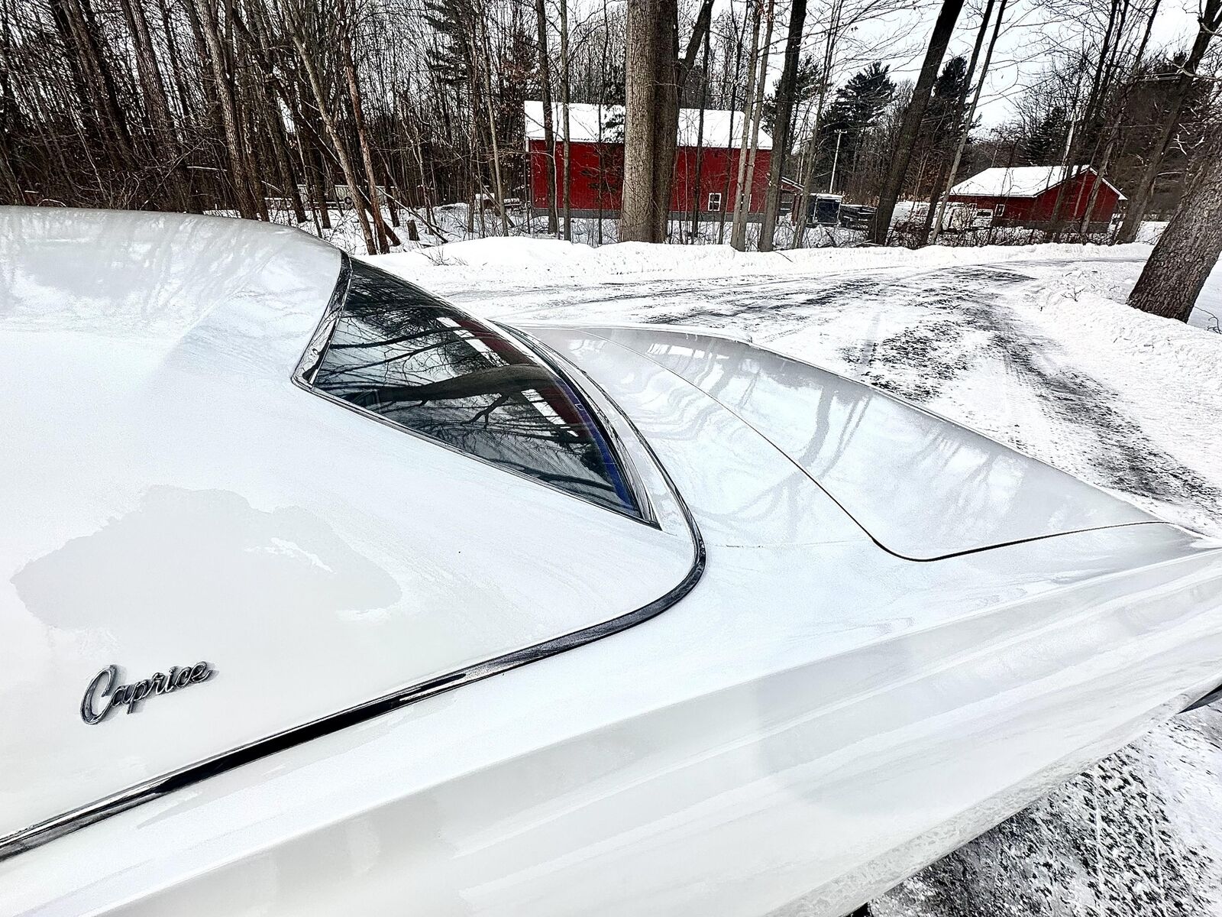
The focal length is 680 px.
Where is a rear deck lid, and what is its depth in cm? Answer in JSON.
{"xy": [877, 449], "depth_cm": 144.9}
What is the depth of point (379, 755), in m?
0.983
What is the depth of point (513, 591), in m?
1.065
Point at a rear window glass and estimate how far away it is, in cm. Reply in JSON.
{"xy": [466, 388], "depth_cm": 129.7}
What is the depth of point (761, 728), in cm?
106.1
